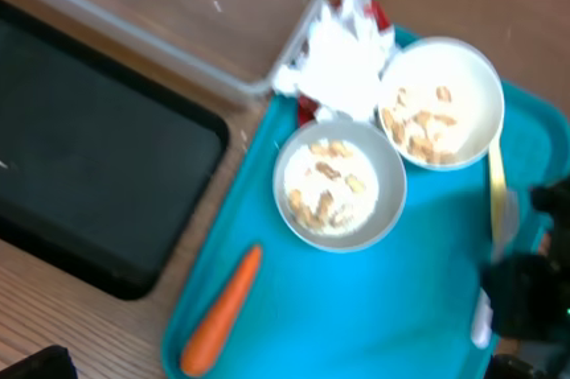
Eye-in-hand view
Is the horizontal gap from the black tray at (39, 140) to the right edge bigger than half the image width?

yes

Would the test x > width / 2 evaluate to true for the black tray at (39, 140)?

no

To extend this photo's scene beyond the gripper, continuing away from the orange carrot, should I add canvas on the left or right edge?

right

